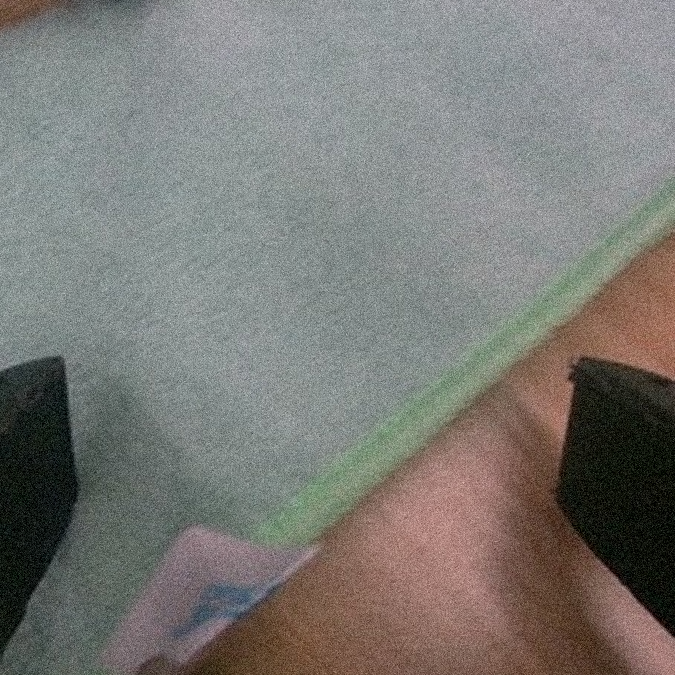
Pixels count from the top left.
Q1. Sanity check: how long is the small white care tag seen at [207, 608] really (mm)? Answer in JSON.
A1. {"answer_mm": 28}

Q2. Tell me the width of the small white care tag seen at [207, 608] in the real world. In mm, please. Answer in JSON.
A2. {"answer_mm": 14}

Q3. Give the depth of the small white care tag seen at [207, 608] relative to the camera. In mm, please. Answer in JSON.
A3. {"answer_mm": 97}

